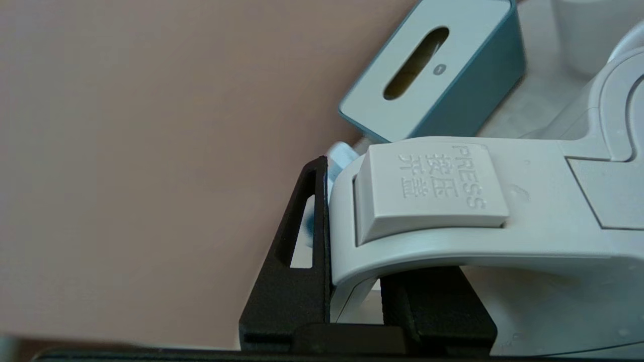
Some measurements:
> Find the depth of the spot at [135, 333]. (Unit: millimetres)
574 mm
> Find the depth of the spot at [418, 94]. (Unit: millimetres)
346 mm
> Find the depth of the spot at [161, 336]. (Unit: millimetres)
608 mm
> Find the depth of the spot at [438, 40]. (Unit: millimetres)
372 mm
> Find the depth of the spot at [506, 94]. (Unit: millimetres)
377 mm
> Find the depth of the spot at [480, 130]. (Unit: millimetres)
382 mm
